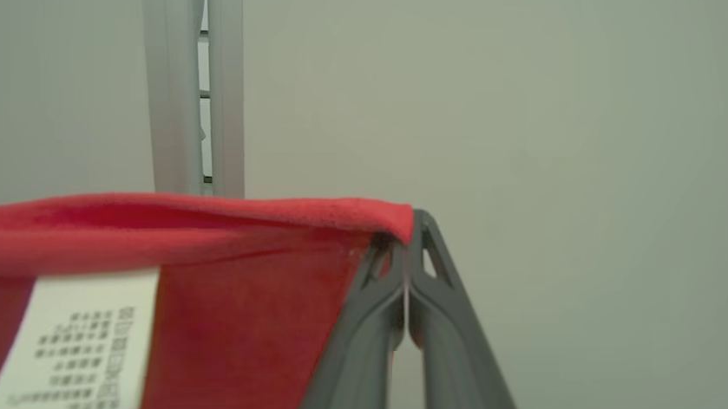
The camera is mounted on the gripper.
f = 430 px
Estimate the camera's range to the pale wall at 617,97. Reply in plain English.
Depth: 37.3cm.
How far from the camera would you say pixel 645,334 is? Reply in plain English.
Maybe 42.7cm.
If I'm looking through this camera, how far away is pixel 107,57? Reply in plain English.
36.9cm.
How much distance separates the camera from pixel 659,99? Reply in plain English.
Depth: 37.2cm.
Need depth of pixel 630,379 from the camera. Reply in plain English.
43.9cm or so.
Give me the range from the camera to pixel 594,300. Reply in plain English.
Somewhere near 41.9cm.
